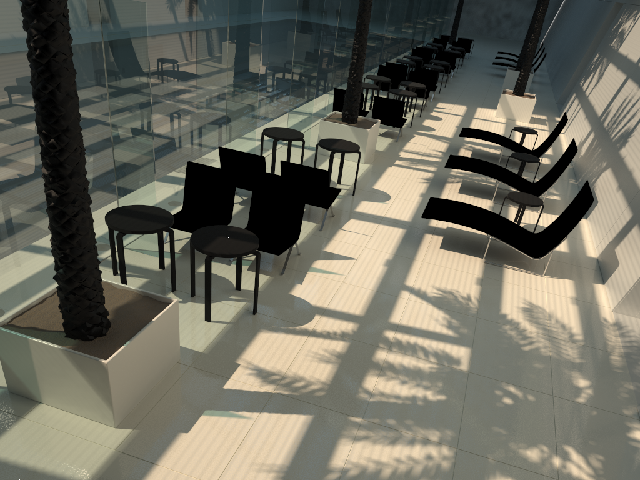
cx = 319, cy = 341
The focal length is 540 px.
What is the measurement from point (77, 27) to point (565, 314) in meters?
6.08

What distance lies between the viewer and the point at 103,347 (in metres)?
4.04

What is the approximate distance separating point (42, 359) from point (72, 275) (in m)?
0.75

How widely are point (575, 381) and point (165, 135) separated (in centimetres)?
564

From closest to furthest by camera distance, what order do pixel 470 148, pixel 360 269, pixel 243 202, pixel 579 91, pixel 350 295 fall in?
pixel 350 295 < pixel 360 269 < pixel 243 202 < pixel 470 148 < pixel 579 91

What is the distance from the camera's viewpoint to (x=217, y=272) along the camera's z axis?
6.48 m

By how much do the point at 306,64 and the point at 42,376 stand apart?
8446mm

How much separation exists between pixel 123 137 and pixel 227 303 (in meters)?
2.11

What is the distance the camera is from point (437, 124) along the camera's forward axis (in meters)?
14.4

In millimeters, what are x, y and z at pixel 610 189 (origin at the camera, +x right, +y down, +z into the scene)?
(4887, -2554, 9173)

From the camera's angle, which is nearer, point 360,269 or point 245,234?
point 245,234

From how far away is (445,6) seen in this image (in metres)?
25.9

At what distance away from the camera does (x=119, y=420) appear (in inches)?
168

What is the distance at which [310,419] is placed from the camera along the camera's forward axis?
4.60 metres

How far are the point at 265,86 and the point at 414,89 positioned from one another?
7.01 metres

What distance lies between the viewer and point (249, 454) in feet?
13.8

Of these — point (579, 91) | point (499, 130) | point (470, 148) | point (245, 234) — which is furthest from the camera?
point (579, 91)

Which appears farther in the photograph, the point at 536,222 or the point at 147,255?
the point at 536,222

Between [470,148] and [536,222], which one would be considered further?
[470,148]

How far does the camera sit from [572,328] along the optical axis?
641cm

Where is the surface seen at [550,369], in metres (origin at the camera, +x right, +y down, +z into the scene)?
(2.39, 0.29, 5.66)

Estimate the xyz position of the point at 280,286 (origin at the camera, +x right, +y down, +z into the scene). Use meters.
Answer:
(-0.47, -0.64, 6.38)

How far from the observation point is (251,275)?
21.3ft
